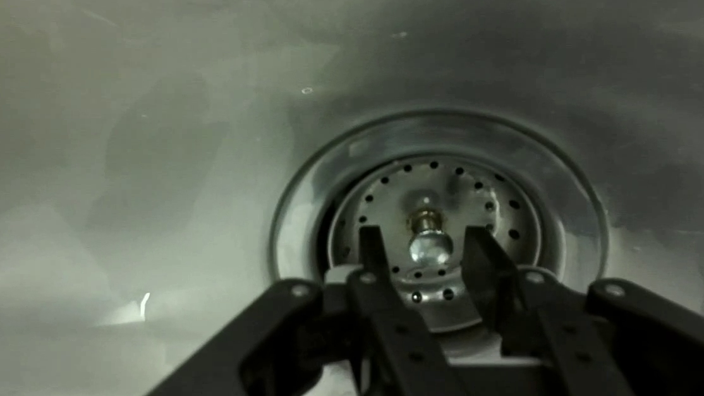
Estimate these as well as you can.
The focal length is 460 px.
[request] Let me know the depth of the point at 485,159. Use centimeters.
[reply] 14.8 centimeters
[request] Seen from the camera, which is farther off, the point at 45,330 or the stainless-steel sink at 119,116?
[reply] the point at 45,330
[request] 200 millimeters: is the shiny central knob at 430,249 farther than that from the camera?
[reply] no
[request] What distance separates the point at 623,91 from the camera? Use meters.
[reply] 0.133 meters
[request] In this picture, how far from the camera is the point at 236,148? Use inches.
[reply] 5.9 inches
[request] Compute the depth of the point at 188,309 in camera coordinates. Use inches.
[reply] 7.0 inches
